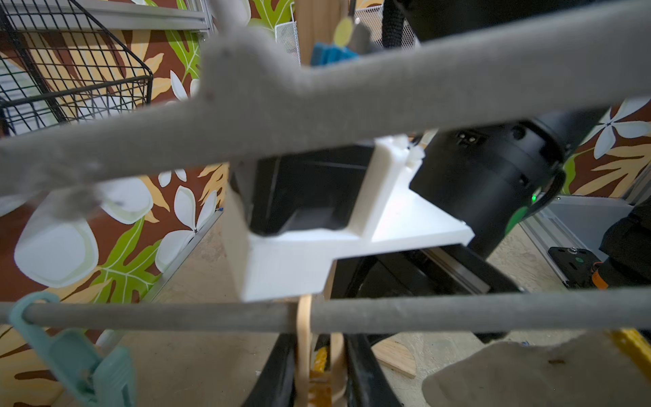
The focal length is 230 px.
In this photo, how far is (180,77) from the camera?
1.575 feet

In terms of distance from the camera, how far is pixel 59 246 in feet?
0.99

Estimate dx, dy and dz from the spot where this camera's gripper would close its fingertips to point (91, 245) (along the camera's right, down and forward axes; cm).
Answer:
(-34.4, 1.2, 24.2)

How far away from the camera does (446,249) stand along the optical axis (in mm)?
96

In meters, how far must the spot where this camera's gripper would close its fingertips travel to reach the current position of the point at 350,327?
0.04

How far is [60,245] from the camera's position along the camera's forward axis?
0.30 metres

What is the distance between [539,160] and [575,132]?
19 mm

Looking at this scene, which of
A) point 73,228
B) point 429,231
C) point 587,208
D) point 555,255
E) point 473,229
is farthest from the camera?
point 587,208

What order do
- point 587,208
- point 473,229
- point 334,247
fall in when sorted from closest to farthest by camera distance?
point 334,247
point 473,229
point 587,208

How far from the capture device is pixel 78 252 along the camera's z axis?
32.1 centimetres

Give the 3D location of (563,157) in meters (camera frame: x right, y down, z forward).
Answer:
(0.108, -0.018, 0.102)

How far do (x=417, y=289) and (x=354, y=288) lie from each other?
0.118 ft

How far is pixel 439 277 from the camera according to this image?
10.0 cm

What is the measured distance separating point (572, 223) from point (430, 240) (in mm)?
669

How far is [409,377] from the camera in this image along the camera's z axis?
0.30 metres

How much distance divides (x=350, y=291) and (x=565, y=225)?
64.2 centimetres

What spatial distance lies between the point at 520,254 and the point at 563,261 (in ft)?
0.20

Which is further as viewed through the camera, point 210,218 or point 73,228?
point 210,218

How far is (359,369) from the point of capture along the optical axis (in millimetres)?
66

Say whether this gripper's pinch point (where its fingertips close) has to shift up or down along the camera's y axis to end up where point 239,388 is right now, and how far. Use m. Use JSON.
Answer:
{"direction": "down", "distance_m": 0.176}

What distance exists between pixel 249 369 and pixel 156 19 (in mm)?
553

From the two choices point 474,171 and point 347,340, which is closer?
point 347,340

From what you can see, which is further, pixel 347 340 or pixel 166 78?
pixel 166 78

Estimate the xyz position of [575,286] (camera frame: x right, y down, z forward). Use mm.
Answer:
(430, 138, 388)

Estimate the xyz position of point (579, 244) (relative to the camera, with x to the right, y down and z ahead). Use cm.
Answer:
(51.7, 8.4, 45.7)

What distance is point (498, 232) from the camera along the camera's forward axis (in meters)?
0.10

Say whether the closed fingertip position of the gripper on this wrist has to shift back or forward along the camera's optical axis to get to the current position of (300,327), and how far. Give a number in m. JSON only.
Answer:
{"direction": "back", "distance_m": 0.029}
